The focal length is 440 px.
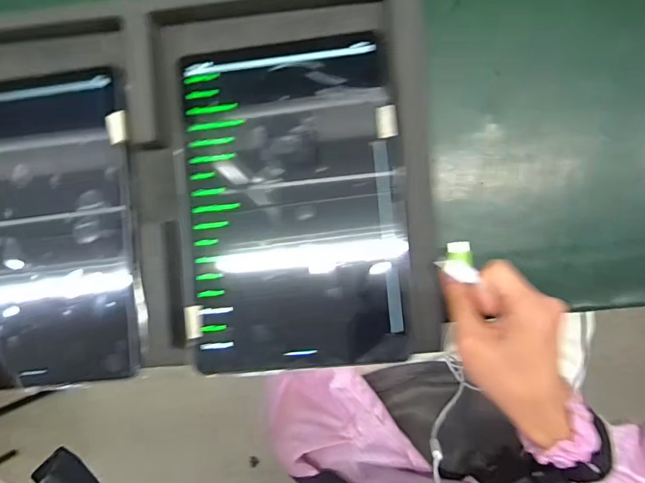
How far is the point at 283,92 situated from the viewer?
0.347m

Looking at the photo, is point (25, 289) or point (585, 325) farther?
point (585, 325)

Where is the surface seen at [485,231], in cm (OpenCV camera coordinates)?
(13.3, -0.8, 35.6)

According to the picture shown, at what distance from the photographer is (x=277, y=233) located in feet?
1.105

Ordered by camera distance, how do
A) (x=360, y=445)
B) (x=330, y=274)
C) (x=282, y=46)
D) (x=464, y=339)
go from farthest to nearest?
(x=360, y=445) > (x=282, y=46) > (x=330, y=274) > (x=464, y=339)

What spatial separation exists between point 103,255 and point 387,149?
0.238m

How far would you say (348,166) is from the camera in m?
0.336

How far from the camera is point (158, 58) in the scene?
13.58 inches

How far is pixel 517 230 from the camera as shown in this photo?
0.359 meters

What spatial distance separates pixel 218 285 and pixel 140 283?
64 mm

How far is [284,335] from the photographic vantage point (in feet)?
1.083

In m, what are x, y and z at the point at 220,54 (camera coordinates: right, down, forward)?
(-0.084, -0.152, 0.356)

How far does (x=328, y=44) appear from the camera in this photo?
1.172ft

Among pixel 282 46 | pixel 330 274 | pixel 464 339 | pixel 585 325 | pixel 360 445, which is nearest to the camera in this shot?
pixel 464 339

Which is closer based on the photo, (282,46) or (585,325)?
(282,46)

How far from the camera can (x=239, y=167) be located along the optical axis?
1.121 feet

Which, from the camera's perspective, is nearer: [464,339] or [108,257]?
[464,339]

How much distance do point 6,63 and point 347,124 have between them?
29.3cm

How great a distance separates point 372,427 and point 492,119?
336mm

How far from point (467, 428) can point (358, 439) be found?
4.56 inches

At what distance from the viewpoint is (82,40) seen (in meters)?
0.348

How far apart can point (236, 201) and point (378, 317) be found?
0.141 m

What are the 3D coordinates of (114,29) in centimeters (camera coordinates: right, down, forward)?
(-16.4, -16.7, 34.4)
